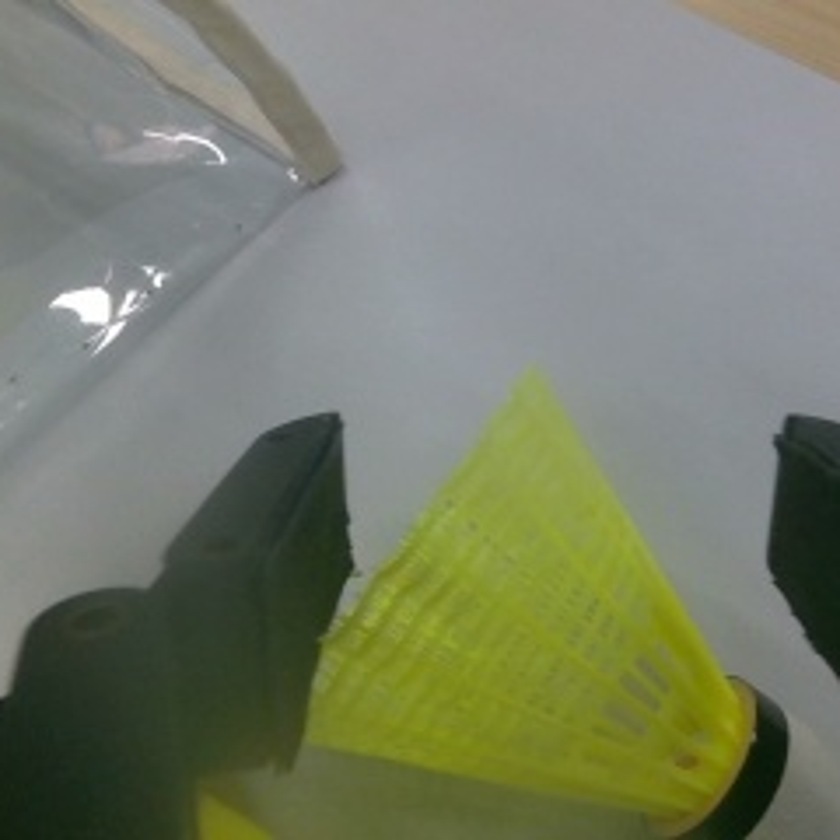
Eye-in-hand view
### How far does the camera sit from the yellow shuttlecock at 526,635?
13.3cm

